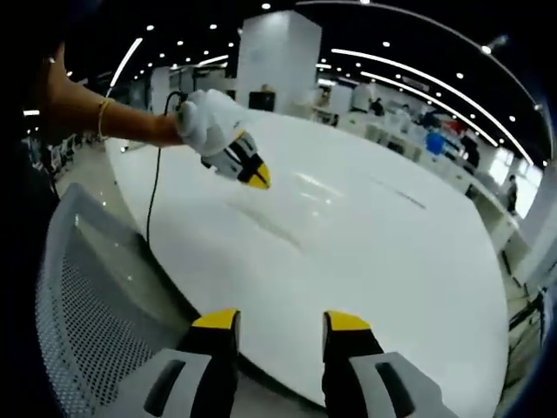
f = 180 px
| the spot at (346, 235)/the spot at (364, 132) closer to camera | The spot at (346, 235). |
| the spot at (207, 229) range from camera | 29.4 centimeters. |
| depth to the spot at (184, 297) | 20.4 centimeters. |
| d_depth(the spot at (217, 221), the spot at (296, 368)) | 15.8 centimeters. |
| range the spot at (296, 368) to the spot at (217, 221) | 25.9 centimeters. |
